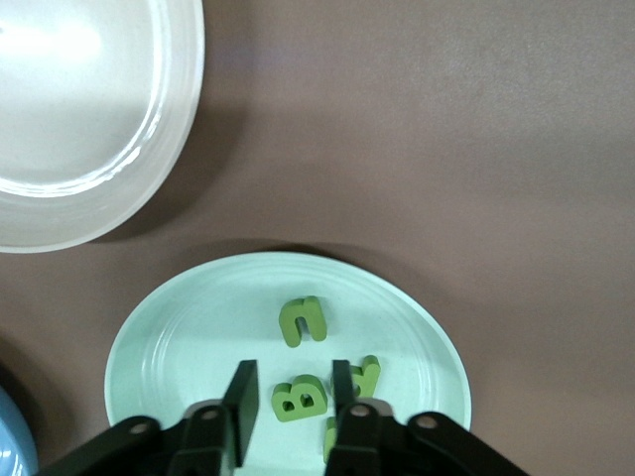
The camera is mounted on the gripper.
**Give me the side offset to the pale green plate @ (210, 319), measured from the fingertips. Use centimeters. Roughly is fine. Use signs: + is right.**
-5

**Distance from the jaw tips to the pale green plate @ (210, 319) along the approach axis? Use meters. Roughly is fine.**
0.05

